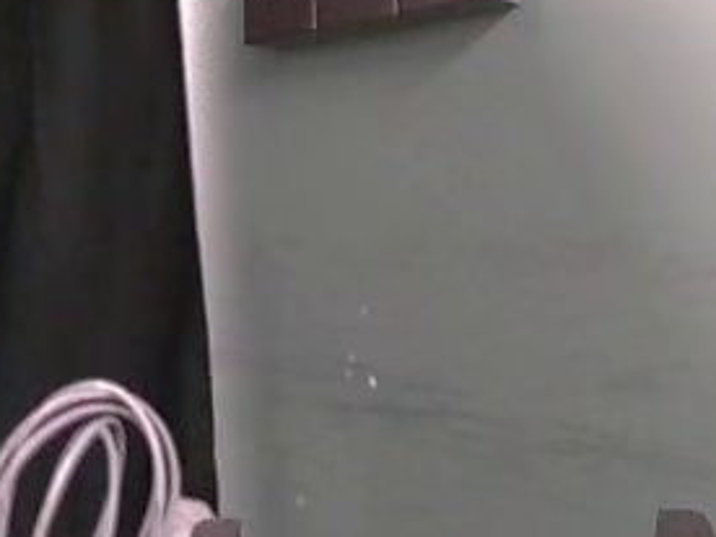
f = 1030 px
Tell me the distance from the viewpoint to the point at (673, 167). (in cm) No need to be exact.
I'd say 68cm.

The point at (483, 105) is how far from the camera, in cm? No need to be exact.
Its depth is about 77cm.

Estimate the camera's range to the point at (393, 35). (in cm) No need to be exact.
82cm or so.

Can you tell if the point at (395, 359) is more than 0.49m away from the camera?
yep

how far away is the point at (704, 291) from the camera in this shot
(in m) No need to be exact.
0.67m or so.

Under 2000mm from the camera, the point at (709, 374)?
yep

